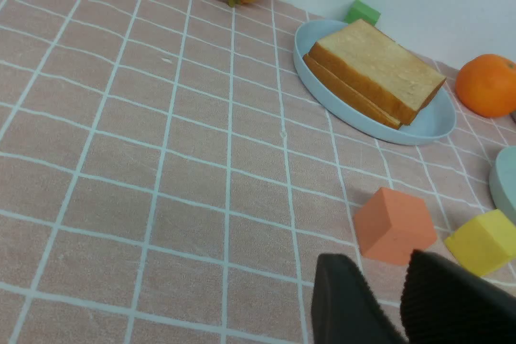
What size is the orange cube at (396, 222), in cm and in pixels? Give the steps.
Physical size ≈ 5.0 cm
Edges: (386, 262), (404, 193)
Size in the image = √((404 − 386)² + (262 − 193)²) = 71 px
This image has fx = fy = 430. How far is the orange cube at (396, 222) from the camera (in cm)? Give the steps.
Distance = focal length × physical size / size in the image = 430 × 5.0 / 71 = 30.3 cm
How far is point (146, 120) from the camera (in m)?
0.345
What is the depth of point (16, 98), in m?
0.299
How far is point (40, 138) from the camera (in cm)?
28.4
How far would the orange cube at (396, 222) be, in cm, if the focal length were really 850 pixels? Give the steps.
Distance = focal length × physical size / size in the image = 850 × 5.0 / 71 = 59.9 cm
